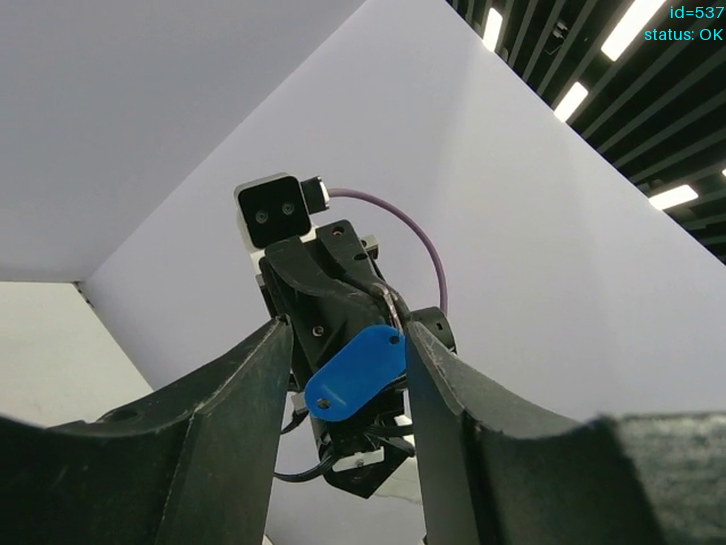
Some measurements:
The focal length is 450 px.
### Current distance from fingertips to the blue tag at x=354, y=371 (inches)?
0.8 in

